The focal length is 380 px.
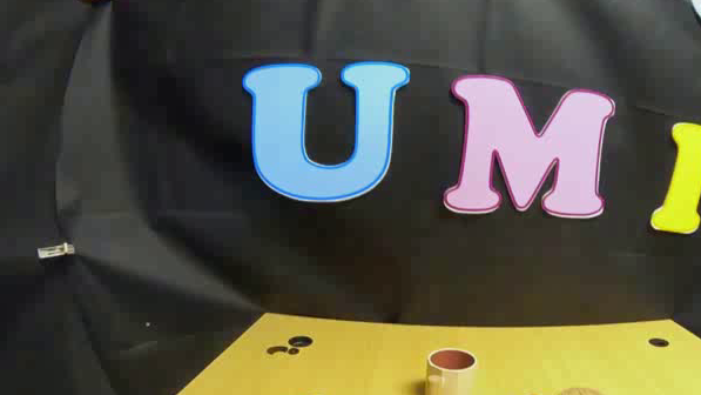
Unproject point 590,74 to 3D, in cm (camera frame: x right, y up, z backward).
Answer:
(47.4, 31.0, -62.8)

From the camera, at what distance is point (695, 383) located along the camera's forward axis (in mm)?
386

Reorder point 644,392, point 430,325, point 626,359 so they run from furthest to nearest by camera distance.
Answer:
1. point 430,325
2. point 626,359
3. point 644,392

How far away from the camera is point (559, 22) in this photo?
2.028 ft

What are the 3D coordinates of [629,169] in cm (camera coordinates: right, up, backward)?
(58.5, 8.6, -63.9)

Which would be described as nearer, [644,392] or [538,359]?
[644,392]

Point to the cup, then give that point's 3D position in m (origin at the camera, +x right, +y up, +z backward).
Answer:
(451,382), at (0.130, -0.288, -0.444)

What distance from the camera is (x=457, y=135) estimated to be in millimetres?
712

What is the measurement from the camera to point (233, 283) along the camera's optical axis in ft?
2.815

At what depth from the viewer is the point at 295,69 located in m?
0.736

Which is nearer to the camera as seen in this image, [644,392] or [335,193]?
[644,392]

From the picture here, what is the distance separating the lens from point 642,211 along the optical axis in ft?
2.117

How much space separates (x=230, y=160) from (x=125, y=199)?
0.312 meters

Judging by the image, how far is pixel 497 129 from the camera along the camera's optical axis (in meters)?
0.689

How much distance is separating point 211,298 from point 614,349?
37.00 inches

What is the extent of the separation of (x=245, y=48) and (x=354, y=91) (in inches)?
10.75

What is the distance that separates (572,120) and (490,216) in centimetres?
28.8

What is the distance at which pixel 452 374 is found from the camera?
43.8 cm
